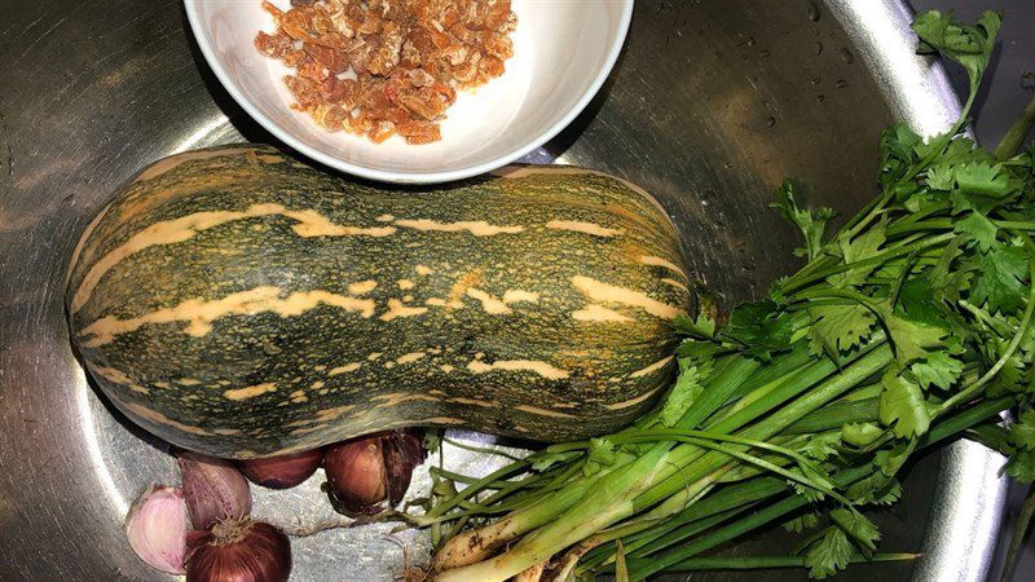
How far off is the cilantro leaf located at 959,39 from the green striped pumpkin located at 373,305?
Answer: roughly 229 millimetres
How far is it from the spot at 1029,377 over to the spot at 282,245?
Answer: roughly 258 millimetres
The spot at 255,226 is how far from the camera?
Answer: roughly 484 millimetres
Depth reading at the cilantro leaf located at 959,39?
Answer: roughly 500 millimetres
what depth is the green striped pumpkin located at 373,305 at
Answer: roughly 496 millimetres
